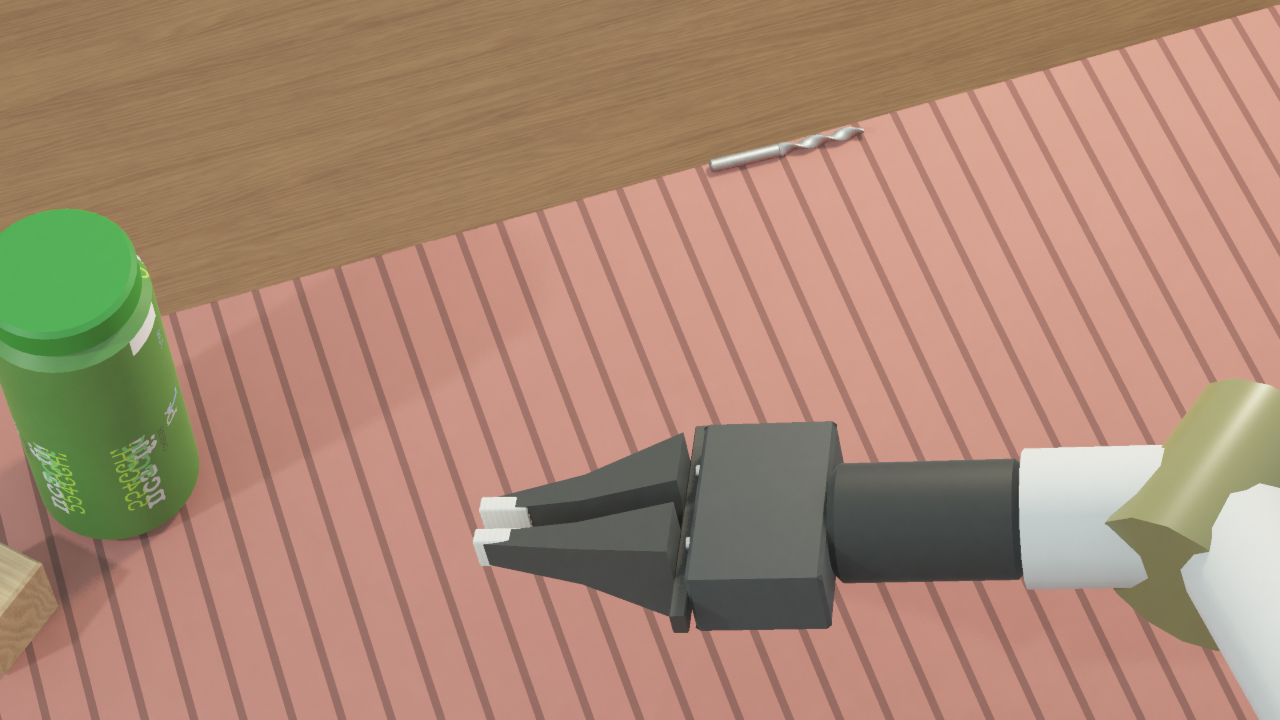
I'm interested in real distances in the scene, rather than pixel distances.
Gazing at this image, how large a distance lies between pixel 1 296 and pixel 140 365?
60 mm

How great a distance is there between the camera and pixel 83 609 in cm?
123.5

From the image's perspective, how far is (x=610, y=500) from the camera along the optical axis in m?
1.11

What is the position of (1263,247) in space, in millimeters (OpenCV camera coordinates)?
(271, -49, 1321)

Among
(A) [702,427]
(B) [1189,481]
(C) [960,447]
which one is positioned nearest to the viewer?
(B) [1189,481]

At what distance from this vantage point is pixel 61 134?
2.39 m

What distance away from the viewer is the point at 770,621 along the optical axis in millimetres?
1083

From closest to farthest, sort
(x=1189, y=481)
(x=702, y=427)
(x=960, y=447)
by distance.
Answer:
1. (x=1189, y=481)
2. (x=702, y=427)
3. (x=960, y=447)

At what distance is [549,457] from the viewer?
50.01 inches

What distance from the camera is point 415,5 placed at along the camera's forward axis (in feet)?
8.05

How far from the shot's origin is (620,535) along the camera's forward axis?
1.09m

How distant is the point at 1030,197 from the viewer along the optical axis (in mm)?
1340

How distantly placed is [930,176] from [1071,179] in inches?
2.44

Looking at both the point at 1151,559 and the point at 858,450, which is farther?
the point at 858,450

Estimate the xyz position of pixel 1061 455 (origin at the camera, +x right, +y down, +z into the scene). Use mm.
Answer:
(148, 34, 1069)

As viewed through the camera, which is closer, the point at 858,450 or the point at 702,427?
the point at 702,427

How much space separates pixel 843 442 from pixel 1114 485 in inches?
9.05

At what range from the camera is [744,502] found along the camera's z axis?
1.09m

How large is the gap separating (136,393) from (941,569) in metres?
0.33

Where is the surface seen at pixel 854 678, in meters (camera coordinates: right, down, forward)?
(0.085, 0.126, 1.206)

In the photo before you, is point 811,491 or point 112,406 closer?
point 811,491

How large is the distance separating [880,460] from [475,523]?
0.17m

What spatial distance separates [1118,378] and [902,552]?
246mm
